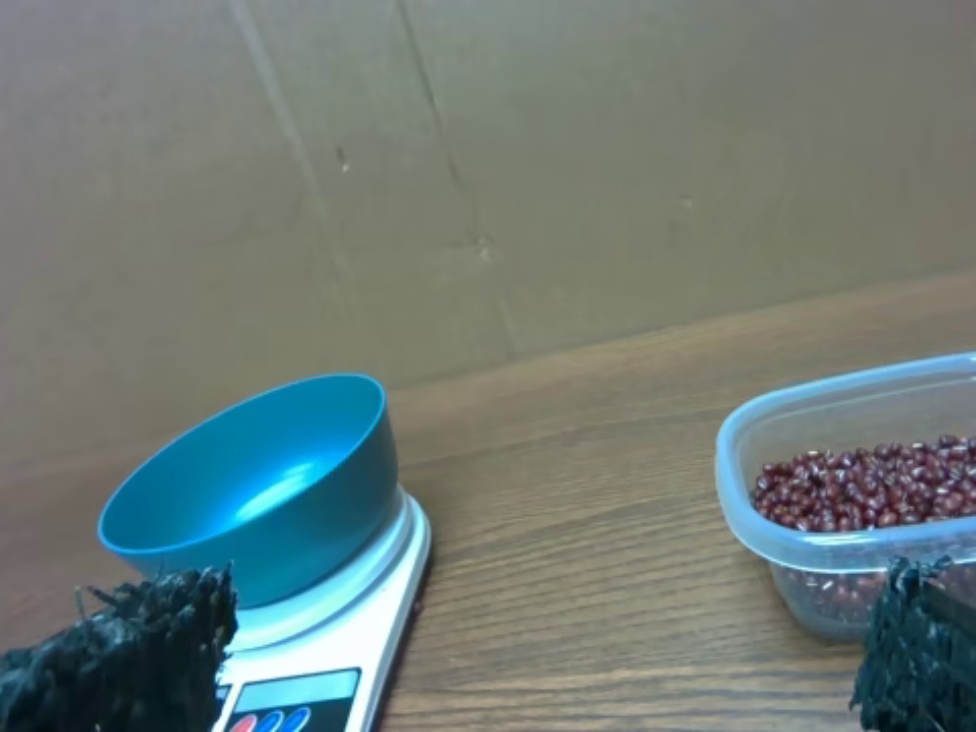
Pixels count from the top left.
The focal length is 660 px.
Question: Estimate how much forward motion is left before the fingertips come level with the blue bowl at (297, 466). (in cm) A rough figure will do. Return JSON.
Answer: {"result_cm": 31}

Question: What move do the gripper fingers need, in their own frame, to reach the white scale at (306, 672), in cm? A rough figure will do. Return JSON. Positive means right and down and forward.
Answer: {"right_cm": -13, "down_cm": 20, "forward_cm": 16}

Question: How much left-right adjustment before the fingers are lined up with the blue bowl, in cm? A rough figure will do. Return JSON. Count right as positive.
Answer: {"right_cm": -18}

